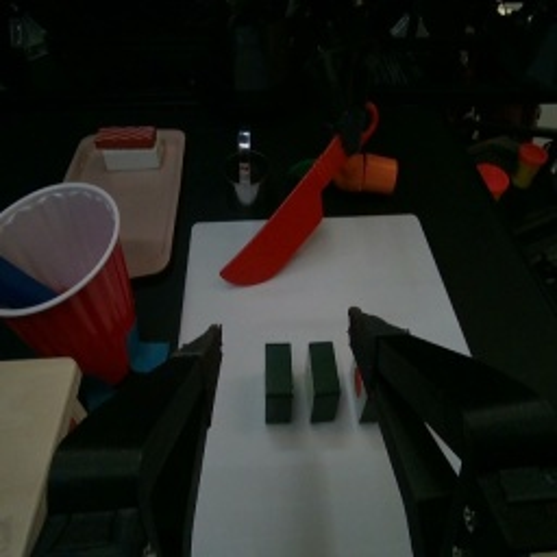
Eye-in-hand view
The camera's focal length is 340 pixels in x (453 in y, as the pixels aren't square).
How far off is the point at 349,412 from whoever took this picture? approximately 28.0 cm
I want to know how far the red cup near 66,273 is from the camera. approximately 29.5 cm
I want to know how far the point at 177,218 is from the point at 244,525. approximately 27.7 cm
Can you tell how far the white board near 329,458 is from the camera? approximately 26.1 cm
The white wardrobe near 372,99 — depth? I can't see the white wardrobe here.
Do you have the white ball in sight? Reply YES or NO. NO
